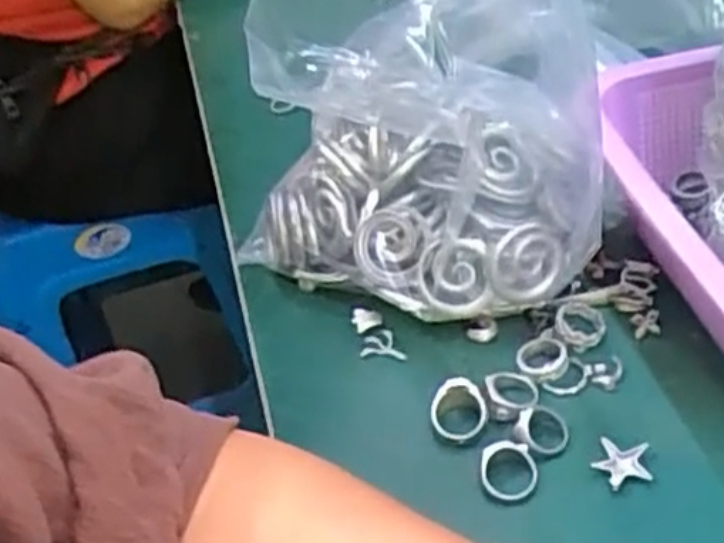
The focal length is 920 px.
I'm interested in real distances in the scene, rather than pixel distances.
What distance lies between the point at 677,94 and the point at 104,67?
1.975ft

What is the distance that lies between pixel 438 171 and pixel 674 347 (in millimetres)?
138

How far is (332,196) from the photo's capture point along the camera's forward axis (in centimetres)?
44.4

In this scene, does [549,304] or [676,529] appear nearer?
[676,529]

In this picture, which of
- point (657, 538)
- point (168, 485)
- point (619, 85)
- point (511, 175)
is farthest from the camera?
point (619, 85)

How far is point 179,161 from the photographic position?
97.2 centimetres

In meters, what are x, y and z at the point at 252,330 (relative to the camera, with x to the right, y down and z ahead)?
(-0.053, 0.029, 0.464)

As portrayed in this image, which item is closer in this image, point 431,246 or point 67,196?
point 431,246

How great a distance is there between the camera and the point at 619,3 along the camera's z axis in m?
0.584

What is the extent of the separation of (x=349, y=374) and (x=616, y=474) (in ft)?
0.440

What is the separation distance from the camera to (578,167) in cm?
40.8

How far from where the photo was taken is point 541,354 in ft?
1.363

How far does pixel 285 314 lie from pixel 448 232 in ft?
0.326

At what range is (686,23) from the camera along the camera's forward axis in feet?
1.857

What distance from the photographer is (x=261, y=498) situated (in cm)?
30.5

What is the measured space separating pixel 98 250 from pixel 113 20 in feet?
1.109

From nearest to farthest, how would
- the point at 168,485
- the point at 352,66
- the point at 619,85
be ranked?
the point at 168,485 → the point at 352,66 → the point at 619,85

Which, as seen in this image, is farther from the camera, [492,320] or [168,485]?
[492,320]

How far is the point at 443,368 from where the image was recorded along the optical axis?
421 mm

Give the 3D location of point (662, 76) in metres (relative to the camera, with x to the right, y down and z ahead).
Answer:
(0.151, -0.099, 0.455)

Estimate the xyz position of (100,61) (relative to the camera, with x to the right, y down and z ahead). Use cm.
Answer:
(-24.0, -19.4, 89.9)

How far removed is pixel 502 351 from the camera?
42.5cm

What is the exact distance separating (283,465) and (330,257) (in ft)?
0.509
